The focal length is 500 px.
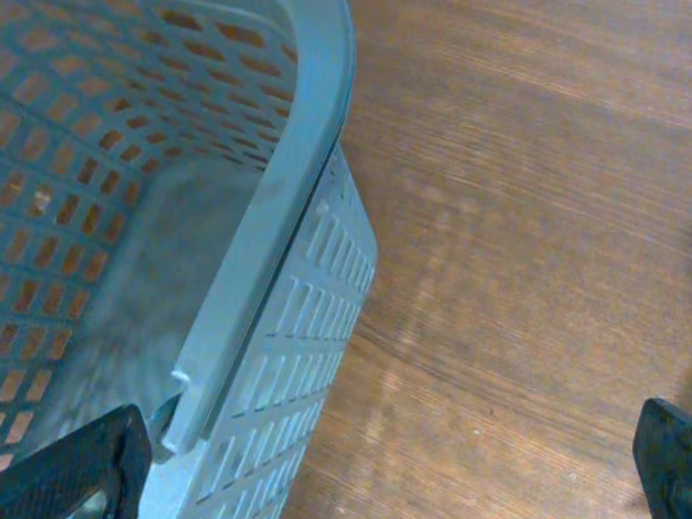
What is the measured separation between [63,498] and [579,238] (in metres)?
0.39

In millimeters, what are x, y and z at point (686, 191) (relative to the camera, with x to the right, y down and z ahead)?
(276, -55, 373)

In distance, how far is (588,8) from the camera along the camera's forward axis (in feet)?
1.41

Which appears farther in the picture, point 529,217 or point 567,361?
point 529,217

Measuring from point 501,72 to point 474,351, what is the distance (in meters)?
0.25

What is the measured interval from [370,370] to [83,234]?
261mm

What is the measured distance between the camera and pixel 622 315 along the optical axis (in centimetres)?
36.9

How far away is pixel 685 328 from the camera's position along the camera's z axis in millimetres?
354

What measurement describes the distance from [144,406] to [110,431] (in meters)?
0.38

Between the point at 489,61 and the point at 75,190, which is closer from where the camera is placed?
the point at 75,190

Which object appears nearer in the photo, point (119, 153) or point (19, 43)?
point (19, 43)

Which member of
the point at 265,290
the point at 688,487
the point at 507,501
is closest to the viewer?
the point at 688,487

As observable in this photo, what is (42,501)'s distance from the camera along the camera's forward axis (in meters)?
0.07

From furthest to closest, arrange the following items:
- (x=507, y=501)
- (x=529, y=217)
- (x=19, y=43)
1. (x=529, y=217)
2. (x=507, y=501)
3. (x=19, y=43)

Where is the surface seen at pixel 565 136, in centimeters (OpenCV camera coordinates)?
(19.1, -10.7, 41.1)

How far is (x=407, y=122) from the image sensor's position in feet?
1.50

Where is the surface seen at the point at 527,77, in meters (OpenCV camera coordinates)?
(0.165, -0.166, 0.433)

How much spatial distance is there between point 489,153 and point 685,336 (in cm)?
21.5

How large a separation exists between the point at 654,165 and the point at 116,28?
0.40 meters

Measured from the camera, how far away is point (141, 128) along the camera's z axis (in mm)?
417

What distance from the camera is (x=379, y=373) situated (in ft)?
1.36

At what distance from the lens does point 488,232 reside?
41.3 centimetres

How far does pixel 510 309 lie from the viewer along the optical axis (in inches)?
15.54
